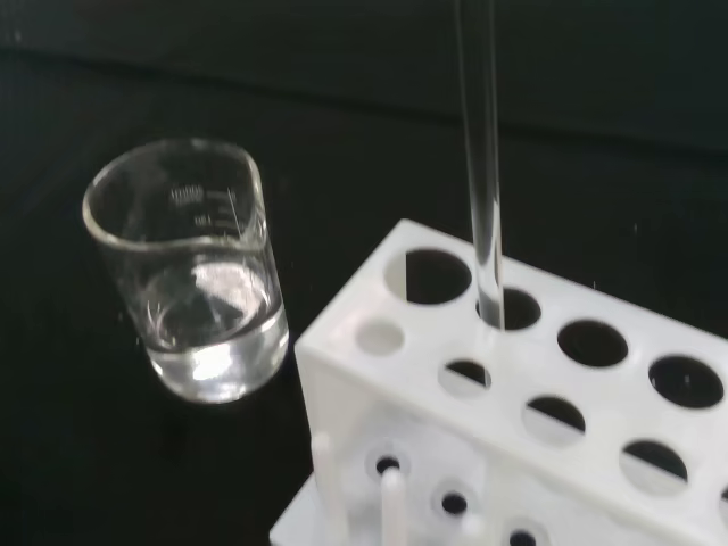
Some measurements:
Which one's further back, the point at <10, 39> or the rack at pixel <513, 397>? Looking at the point at <10, 39> and the rack at pixel <513, 397>, the one further back is the point at <10, 39>.
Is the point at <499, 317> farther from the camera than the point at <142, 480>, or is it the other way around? For the point at <499, 317> versus the point at <142, 480>, the deeper object is the point at <142, 480>.
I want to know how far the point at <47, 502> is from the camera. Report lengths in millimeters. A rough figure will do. The z-distance from the camera to the point at <47, 502> is 289 mm.
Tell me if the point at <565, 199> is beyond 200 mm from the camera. yes
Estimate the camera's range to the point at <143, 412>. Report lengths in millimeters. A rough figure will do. From the viewpoint of this photo, the point at <143, 412> is 316 mm away.
